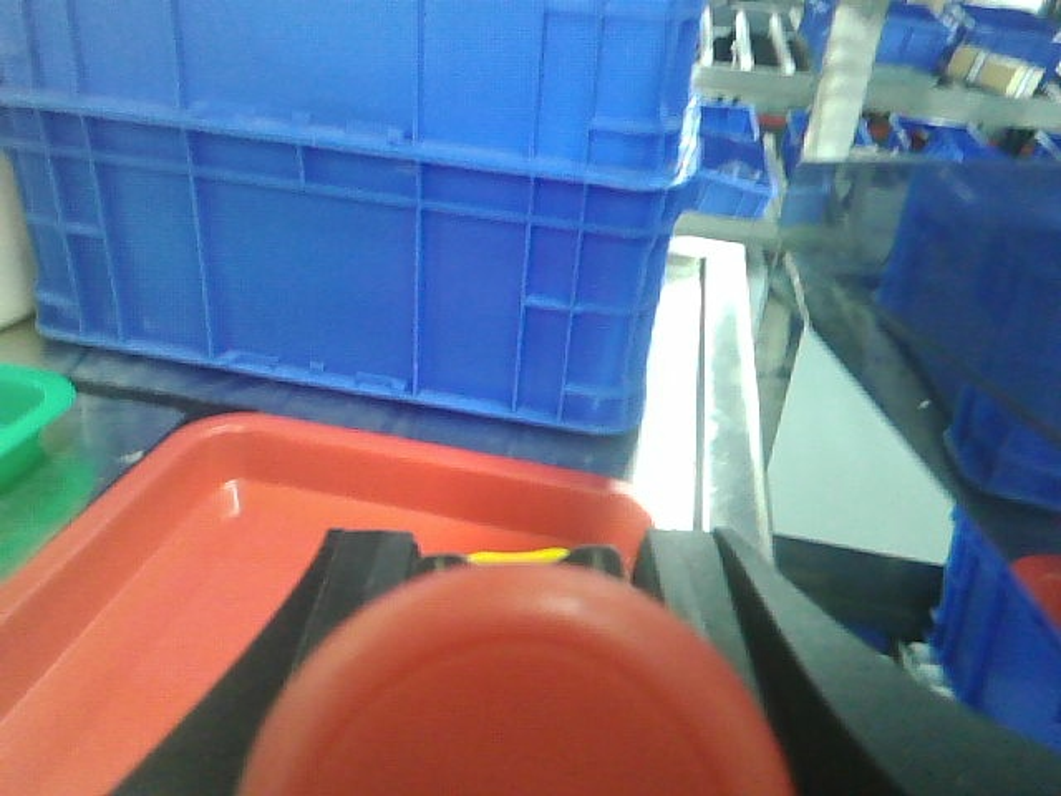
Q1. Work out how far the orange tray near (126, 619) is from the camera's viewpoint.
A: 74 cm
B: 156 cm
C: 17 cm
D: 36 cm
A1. D

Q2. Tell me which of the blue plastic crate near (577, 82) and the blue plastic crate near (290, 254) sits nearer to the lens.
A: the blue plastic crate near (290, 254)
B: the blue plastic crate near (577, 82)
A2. B

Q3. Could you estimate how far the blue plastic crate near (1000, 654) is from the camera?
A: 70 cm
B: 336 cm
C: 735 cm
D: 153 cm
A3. A

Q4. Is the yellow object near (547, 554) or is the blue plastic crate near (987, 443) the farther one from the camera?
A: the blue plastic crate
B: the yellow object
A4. A

